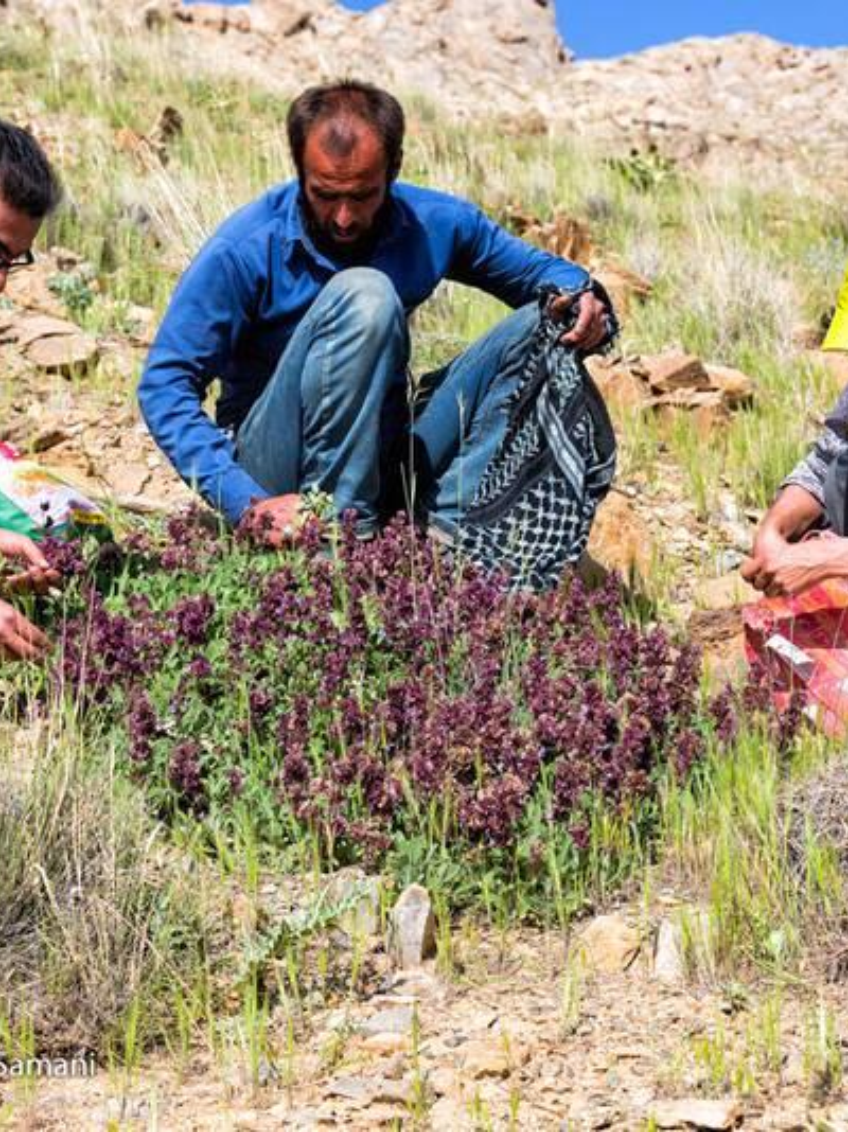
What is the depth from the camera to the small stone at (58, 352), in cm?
635.2
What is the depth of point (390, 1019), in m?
2.840
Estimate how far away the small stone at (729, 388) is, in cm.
676.2
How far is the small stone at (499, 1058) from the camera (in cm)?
268.8
